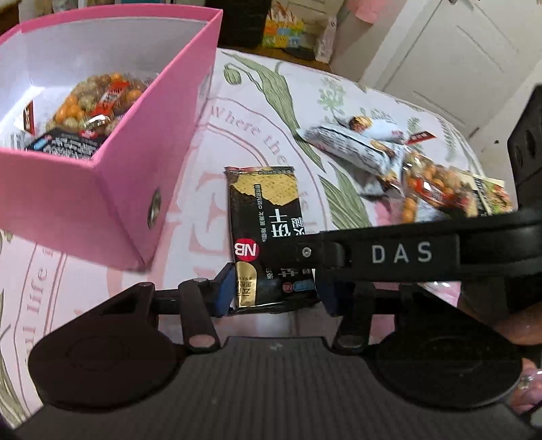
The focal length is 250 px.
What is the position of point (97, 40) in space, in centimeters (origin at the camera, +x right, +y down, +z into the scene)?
(-19.4, -18.5, 17.7)

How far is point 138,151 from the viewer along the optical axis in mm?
96

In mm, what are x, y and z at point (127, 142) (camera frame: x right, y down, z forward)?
(-55, -25, 82)

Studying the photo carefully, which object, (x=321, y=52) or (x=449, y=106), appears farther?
(x=321, y=52)

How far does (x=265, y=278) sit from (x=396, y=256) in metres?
0.10

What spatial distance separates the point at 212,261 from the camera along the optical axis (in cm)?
17.1

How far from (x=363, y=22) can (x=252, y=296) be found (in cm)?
150.3

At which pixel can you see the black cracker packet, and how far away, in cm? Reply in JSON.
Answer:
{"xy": [267, 230], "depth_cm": 17.5}

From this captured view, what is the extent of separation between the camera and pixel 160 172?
13.9 centimetres

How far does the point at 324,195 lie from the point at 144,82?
8.43 inches

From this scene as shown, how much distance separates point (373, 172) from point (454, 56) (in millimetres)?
1319

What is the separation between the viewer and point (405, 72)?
3.436ft

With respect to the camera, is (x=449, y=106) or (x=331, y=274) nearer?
(x=331, y=274)

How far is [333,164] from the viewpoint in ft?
0.82

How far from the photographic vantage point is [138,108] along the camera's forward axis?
0.08 metres

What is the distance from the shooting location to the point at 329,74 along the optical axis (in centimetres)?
41.0

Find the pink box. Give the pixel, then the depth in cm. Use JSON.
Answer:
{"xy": [142, 176], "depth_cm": 10.8}

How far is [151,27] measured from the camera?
0.591 ft

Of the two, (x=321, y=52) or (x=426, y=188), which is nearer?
(x=426, y=188)
